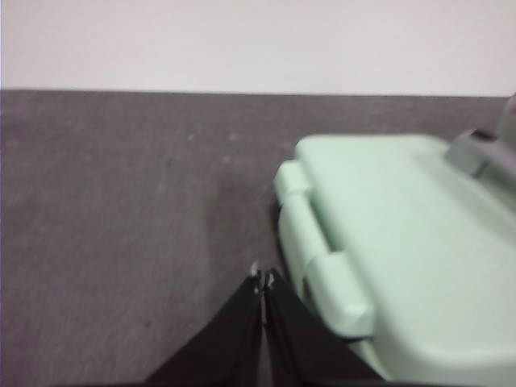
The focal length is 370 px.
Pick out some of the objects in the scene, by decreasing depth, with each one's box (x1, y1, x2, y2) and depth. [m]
gray plastic object: [446, 94, 516, 179], 0.309 m
light green plastic case: [275, 135, 516, 386], 0.241 m

